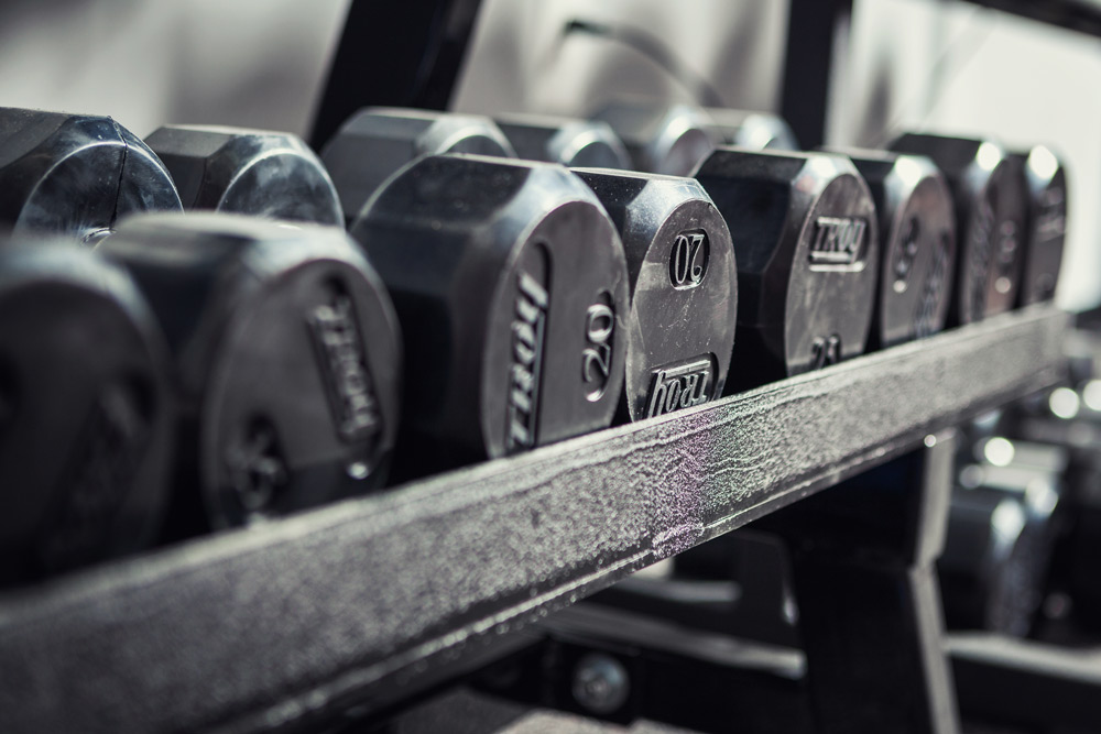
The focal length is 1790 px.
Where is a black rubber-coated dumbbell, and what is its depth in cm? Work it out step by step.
Position in the image: (499, 305)
Endpoints: (470, 157), (527, 448)
Apparent size = √((527 − 470)² + (448 − 157)²) = 297 px
Actual size ≈ 13.0 cm
Distance = focal length × actual size / apparent size = 1790 × 13.0 / 297 = 78.4 cm
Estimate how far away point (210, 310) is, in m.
0.645
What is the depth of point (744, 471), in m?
0.948
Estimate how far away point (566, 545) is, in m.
0.796
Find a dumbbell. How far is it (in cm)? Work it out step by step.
Position in the image: (266, 362)
Endpoints: (216, 215), (317, 503)
Apparent size = √((317 − 216)² + (503 − 215)²) = 305 px
Actual size ≈ 11.5 cm
Distance = focal length × actual size / apparent size = 1790 × 11.5 / 305 = 67.5 cm
